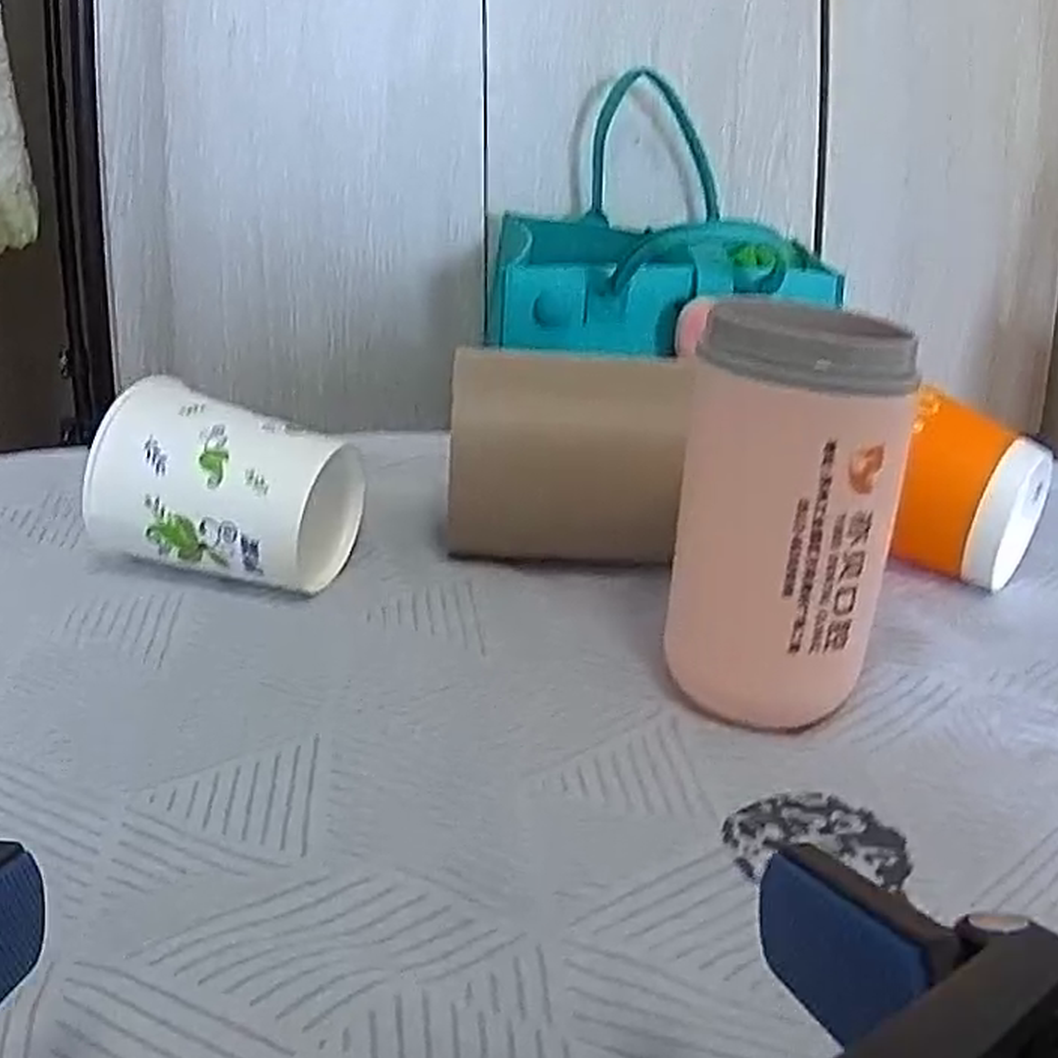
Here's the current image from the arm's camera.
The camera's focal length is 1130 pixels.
the teal felt bag at (580,284) z-depth (cm): 83.6
the white cup at (212,487) size along longest axis (cm): 9.8
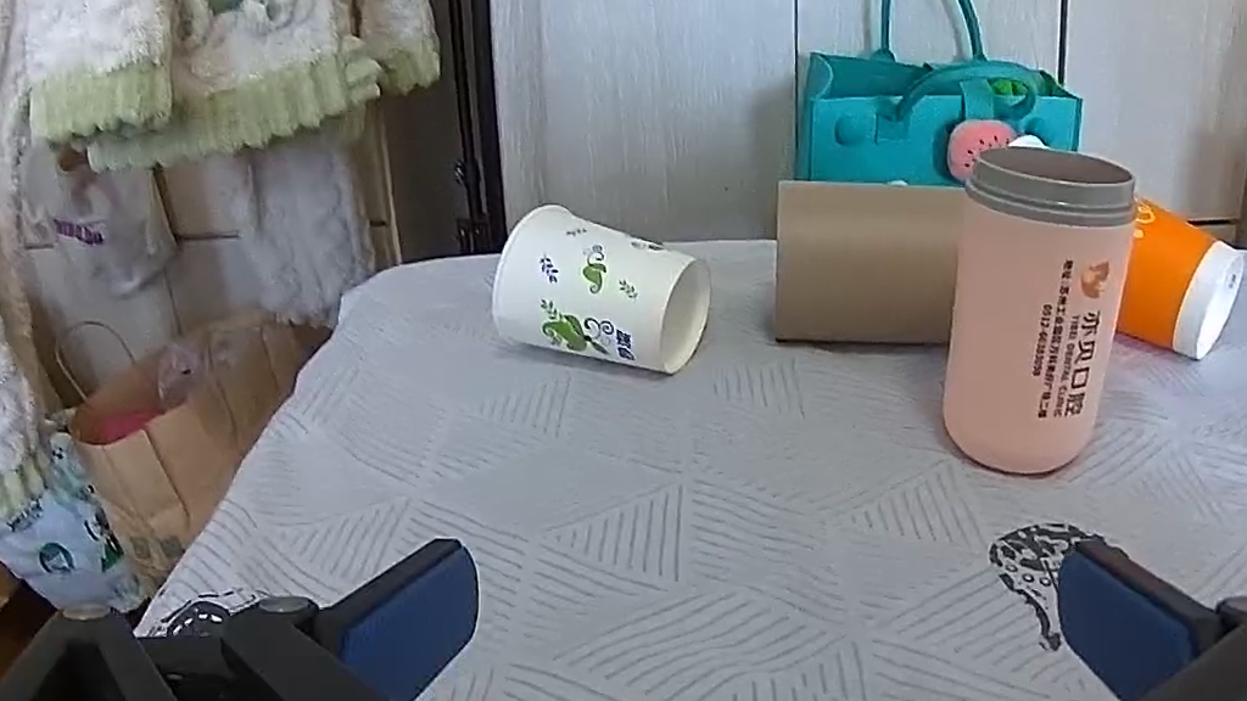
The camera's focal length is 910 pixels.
the orange cup at (1183,280) z-depth (cm): 40.2
